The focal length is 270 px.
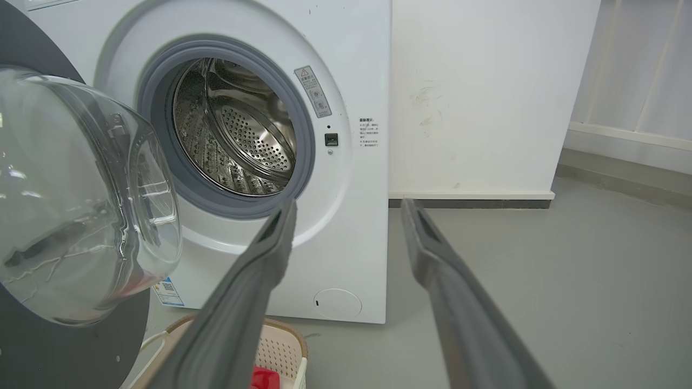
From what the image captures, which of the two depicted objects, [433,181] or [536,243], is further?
[433,181]

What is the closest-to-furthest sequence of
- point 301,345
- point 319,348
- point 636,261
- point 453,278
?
point 453,278 < point 301,345 < point 319,348 < point 636,261

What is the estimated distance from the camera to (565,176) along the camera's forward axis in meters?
1.354

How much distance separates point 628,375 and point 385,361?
51.0 centimetres

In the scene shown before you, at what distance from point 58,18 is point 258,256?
622mm

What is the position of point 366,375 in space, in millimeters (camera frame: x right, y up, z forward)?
(49, -395, 564)

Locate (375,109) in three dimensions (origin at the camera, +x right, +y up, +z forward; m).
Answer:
(0.049, 0.126, 0.406)

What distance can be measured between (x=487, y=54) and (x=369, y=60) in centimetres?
71.3

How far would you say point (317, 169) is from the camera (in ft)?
1.599

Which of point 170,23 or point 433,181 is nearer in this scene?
point 170,23

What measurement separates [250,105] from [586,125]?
5.869ft

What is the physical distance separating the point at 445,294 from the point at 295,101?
1.358 ft

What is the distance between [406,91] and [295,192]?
0.647 metres

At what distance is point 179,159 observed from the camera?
56.4 cm

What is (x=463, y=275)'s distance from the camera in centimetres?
7.5

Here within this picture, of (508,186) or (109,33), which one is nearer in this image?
(109,33)

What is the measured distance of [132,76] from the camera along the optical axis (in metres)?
0.455

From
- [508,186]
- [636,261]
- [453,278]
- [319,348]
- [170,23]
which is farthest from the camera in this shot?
[508,186]

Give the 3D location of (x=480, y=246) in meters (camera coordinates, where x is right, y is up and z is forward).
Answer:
(0.472, -0.186, 0.908)

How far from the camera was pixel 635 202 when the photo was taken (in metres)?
1.086

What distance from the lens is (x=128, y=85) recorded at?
463 millimetres

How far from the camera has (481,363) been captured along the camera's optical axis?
0.185ft

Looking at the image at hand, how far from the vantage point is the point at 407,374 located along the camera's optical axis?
1.842ft
